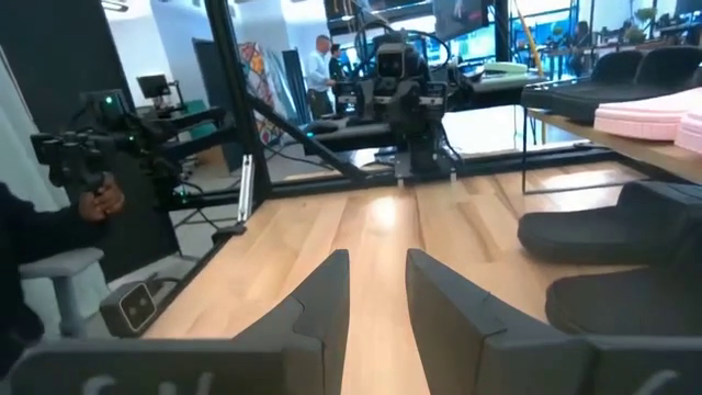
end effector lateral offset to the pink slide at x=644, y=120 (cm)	right by 24
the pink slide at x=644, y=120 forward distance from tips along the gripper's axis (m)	0.20
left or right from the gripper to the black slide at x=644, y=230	right
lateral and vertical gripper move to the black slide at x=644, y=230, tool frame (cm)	right by 31 and down by 11
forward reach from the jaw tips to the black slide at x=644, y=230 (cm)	25
